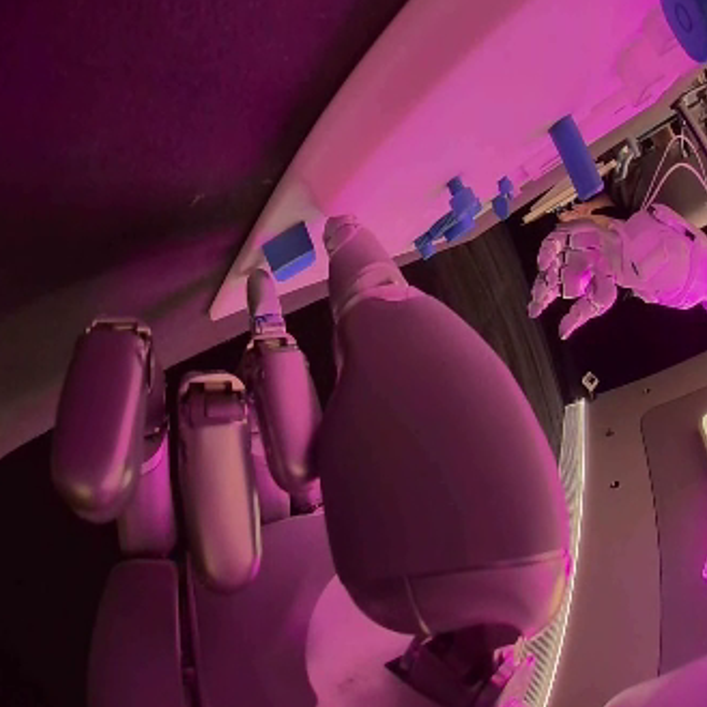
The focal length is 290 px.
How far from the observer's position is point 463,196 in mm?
127

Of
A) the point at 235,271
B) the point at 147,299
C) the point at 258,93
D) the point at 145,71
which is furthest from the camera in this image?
the point at 235,271

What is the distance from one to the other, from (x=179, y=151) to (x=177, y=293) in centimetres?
7.8

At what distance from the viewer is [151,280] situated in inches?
3.92

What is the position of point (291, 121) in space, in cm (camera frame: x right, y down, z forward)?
(-1.8, -5.5, 7.3)

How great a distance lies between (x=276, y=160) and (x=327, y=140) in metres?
0.019

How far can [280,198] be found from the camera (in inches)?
3.91

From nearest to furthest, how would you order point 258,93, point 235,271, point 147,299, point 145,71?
point 145,71 < point 258,93 < point 147,299 < point 235,271

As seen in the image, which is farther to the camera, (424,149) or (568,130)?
(568,130)

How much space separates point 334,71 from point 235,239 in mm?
73

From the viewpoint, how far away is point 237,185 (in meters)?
0.086

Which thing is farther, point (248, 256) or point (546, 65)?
point (248, 256)

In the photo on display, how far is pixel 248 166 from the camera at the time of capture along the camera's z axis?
8.1 centimetres

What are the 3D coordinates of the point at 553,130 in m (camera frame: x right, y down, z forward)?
(0.108, -0.094, 0.115)

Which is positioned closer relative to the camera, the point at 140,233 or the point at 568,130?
the point at 140,233

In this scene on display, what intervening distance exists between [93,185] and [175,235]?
1.55 inches

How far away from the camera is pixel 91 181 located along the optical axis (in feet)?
0.152

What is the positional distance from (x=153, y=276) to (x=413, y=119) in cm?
10.5

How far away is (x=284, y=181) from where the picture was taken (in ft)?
0.309

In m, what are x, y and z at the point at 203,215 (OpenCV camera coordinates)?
(-0.052, -0.039, 0.088)

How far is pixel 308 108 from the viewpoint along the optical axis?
0.073m

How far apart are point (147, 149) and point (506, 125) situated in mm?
124

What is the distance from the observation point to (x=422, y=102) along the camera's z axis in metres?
0.061
